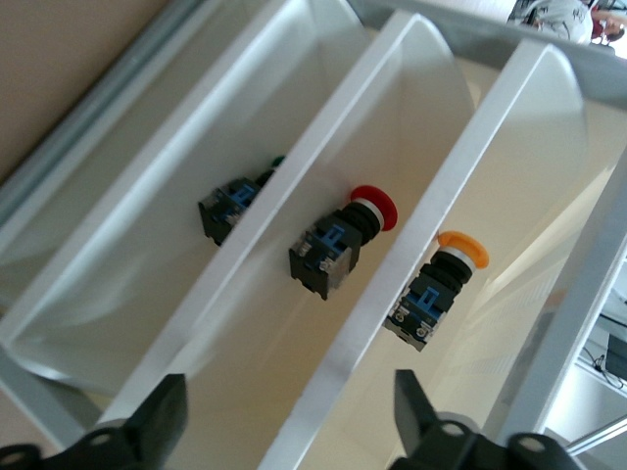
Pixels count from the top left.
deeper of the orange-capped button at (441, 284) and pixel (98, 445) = the orange-capped button at (441, 284)
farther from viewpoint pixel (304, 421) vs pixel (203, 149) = pixel (203, 149)
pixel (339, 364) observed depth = 14.2 cm
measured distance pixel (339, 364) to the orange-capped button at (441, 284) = 12.5 cm
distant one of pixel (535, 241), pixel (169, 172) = pixel (535, 241)
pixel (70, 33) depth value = 21.2 cm
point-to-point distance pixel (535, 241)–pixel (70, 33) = 34.4 cm
